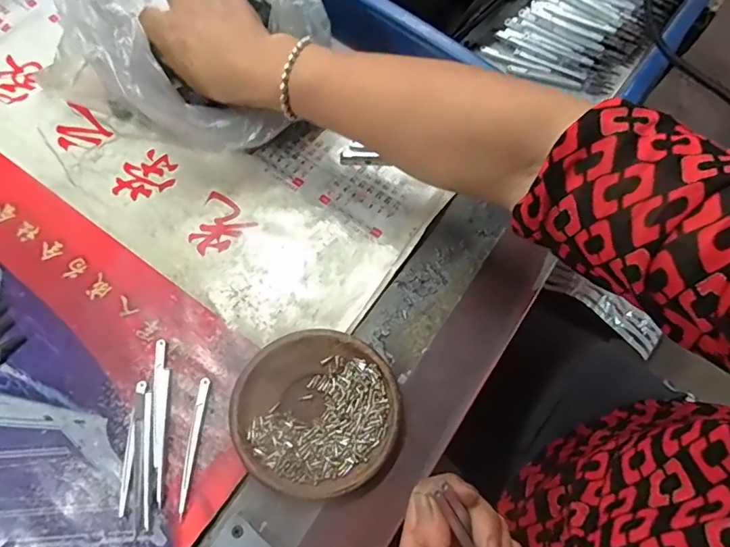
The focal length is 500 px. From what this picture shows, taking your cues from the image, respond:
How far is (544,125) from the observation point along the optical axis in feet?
0.954

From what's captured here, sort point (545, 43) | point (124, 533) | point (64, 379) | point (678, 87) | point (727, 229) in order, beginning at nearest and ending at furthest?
point (727, 229), point (124, 533), point (64, 379), point (545, 43), point (678, 87)

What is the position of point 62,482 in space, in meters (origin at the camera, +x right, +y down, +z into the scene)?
(-0.209, 0.145, 0.346)

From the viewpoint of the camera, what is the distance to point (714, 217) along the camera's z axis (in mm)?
224

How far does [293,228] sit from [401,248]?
9.1 cm

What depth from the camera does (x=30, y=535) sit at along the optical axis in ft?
1.101

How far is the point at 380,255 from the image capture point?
1.341 feet

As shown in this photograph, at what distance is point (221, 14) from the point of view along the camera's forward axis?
1.242 ft

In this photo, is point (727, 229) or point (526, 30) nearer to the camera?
point (727, 229)

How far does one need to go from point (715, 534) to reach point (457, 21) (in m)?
0.445

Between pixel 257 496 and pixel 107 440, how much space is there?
11.5 cm

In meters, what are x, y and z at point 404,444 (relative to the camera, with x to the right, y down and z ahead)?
(0.028, 0.122, 0.356)

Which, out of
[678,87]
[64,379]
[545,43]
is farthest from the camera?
[678,87]

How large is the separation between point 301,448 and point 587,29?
44.1 centimetres

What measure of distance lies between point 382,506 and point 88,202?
0.337 m

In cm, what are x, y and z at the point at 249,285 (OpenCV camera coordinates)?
(-9.2, 1.0, 40.0)

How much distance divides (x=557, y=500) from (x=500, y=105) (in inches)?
11.25

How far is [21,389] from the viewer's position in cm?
36.8

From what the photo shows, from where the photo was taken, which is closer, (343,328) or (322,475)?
(322,475)

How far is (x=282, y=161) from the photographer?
439 mm

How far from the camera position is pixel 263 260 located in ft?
1.337

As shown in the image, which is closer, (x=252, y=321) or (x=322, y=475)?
(x=322, y=475)

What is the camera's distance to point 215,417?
36.5 cm
